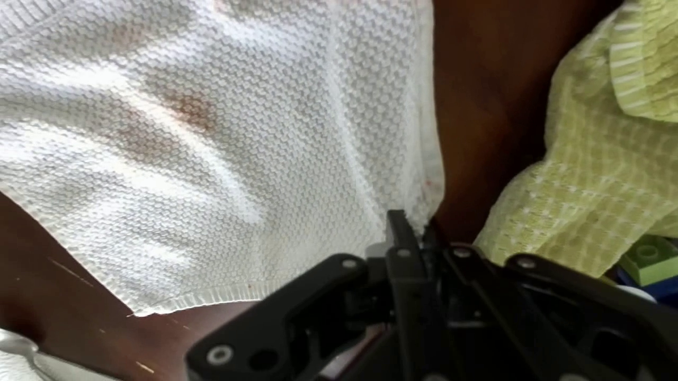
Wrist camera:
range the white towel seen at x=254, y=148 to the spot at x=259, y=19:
7.5 cm
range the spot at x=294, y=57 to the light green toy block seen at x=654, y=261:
25.5 cm
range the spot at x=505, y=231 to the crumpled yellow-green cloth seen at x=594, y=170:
5.8 cm
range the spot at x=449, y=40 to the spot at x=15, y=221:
30.5 cm
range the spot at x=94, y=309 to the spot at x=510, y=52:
35.6 cm
